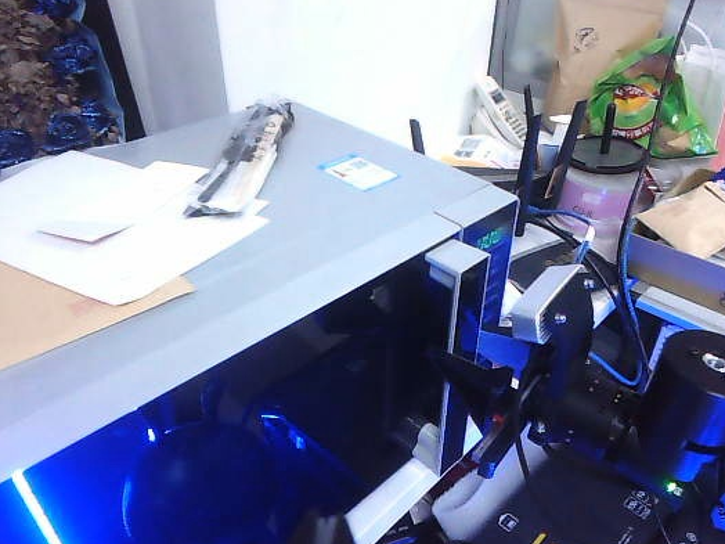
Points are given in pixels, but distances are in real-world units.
The distance from the spot at pixel (638,49) to the spot at pixel (721,64) is 0.13 meters.
The spot at pixel (451,374) lies at a distance from the spot at pixel (650,523) of about 0.55 meters.
The z-distance from the camera to the spot at pixel (650,523) is 0.84 meters.
The spot at pixel (638,49) has a depth from the camera of 1.03 meters.
In camera coordinates, the spot at pixel (451,374) has a depth of 0.48 meters.
From the spot at pixel (408,260) to the spot at pixel (430,4) it is 0.71 meters.
In this image, the depth of the spot at pixel (430,4) is roughly 1.01 meters.
In camera coordinates, the spot at pixel (721,64) has a depth of 0.98 meters.
